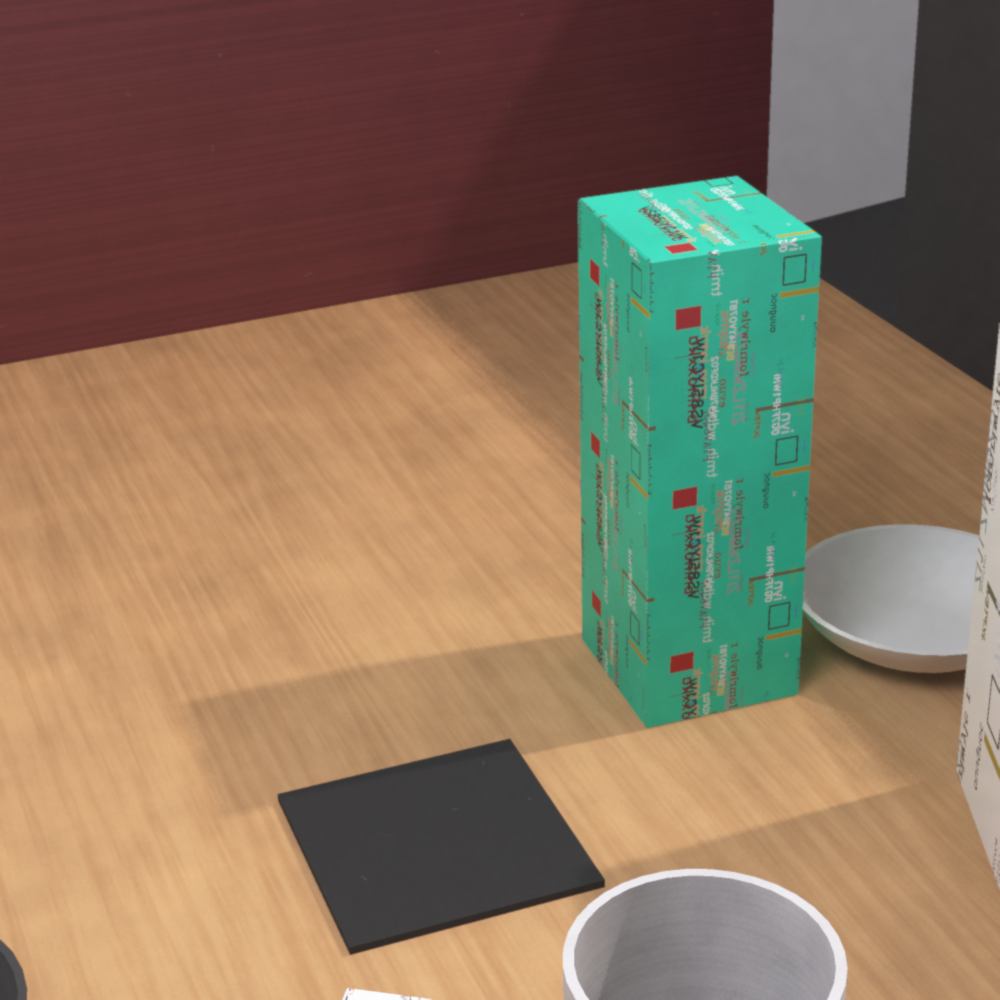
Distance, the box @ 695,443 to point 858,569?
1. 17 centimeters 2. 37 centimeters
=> 1
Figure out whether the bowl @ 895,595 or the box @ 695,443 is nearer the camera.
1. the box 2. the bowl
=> 1
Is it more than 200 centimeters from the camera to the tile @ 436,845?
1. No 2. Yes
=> 1
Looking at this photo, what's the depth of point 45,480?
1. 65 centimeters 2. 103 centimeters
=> 2
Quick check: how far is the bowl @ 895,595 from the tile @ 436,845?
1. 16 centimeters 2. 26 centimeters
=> 2
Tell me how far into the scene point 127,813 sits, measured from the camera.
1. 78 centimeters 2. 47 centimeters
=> 1
